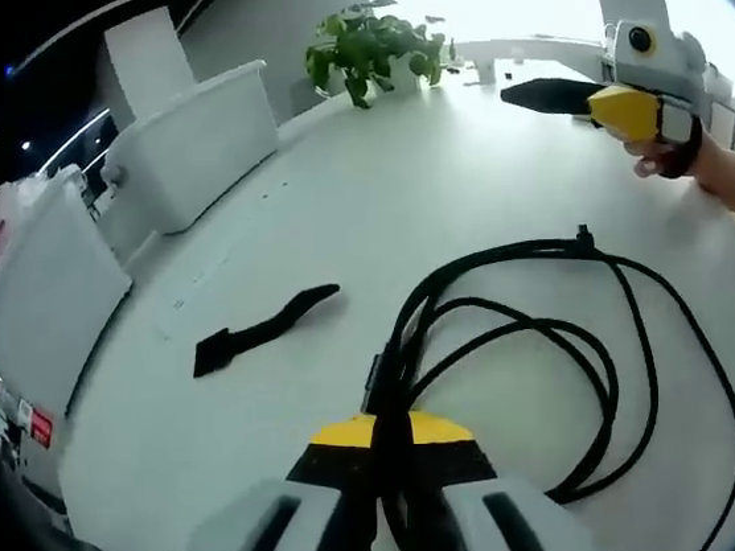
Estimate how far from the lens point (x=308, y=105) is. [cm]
240.0

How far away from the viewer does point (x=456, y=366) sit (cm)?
12.6

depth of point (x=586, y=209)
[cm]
16.3

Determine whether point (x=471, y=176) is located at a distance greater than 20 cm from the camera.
Yes.

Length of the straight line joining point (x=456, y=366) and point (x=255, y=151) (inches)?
23.7

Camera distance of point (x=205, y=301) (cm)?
24.6

